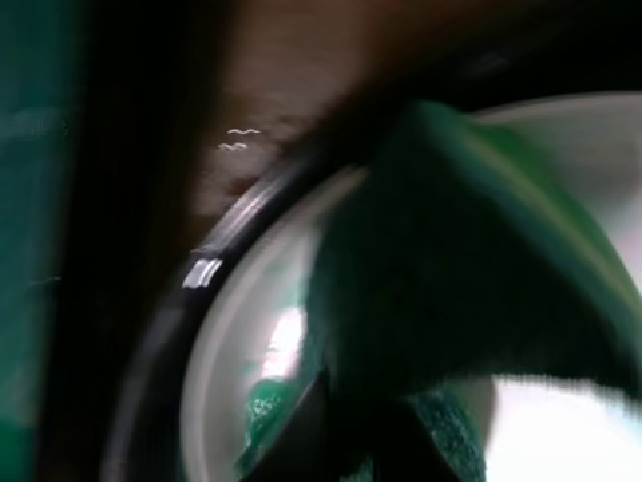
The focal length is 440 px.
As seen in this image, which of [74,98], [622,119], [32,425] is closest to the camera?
[622,119]

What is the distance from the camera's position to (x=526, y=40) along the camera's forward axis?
9.1 centimetres

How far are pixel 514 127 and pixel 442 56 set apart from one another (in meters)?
0.023

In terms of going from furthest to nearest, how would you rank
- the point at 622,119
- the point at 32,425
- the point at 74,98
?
1. the point at 32,425
2. the point at 74,98
3. the point at 622,119

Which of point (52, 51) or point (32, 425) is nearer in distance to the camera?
point (52, 51)

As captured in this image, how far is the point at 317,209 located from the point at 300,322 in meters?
0.030

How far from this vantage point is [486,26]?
89 millimetres

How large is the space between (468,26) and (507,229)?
1.82 inches

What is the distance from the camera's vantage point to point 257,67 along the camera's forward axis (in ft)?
0.330

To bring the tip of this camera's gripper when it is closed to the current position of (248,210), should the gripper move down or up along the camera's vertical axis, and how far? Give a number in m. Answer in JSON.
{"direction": "up", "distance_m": 0.041}

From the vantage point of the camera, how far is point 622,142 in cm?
9.2

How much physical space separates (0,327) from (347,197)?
4.73 inches

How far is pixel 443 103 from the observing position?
0.100 meters

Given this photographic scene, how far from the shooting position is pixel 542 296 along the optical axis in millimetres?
104

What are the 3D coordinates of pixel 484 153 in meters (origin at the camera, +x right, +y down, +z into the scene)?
(0.039, -0.021, 0.100)

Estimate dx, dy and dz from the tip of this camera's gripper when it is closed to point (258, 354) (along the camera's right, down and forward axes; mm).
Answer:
(-23, -3, 25)

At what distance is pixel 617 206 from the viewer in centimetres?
9.9

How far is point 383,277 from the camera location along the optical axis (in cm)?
10.5

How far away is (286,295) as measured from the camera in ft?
0.378

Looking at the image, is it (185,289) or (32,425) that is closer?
(185,289)

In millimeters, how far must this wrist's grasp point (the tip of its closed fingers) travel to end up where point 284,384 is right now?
27

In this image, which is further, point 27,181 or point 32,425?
point 32,425

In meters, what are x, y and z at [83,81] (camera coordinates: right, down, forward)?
(-0.058, -0.039, 0.109)

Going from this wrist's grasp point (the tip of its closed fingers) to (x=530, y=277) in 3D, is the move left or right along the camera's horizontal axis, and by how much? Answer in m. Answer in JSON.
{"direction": "right", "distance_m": 0.045}

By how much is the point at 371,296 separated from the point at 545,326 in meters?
0.044

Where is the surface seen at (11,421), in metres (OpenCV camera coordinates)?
(-0.108, 0.063, 0.159)

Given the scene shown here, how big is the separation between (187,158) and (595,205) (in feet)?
0.333
